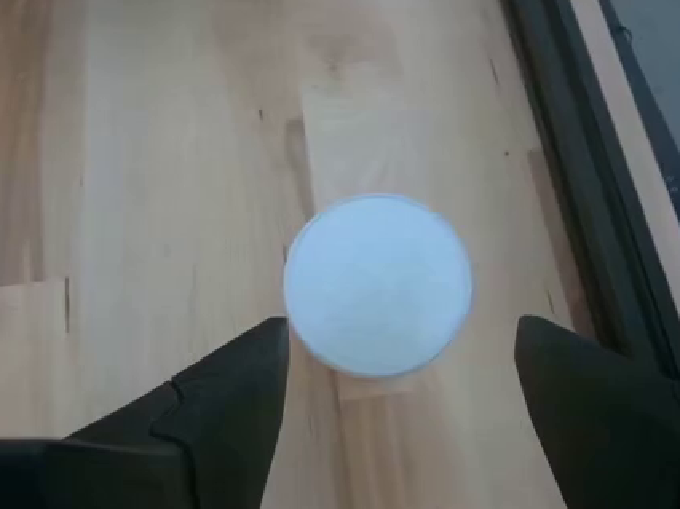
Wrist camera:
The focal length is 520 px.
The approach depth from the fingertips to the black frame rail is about 9.7 cm.
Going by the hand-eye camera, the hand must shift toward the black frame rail up.
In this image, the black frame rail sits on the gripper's right.
